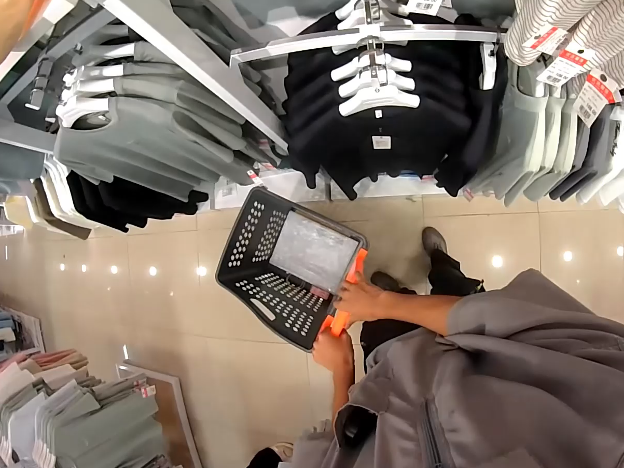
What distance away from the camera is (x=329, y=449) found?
0.381 metres

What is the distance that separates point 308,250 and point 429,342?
1030 mm

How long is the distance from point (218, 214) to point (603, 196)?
5.833ft

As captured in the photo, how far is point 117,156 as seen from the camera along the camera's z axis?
0.786 m

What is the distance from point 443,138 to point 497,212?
0.826m

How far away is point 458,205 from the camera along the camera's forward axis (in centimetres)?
136.3

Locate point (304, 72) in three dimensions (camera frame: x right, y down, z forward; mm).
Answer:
(-28, -391, 712)

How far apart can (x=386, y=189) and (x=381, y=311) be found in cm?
92.8

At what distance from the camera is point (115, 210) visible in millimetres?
1002

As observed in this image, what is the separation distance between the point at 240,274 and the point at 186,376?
1.072 m

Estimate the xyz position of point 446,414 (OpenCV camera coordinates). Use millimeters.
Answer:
(120, 171, 245)

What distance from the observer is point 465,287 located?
1.098 metres

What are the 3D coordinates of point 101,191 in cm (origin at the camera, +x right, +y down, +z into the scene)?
(-71.6, -13.8, 90.0)

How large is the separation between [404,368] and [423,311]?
4.26 inches

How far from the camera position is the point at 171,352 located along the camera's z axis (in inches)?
77.26

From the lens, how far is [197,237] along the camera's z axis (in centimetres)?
175.3

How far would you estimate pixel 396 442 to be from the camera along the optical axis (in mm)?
274

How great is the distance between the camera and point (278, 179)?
1.451 meters
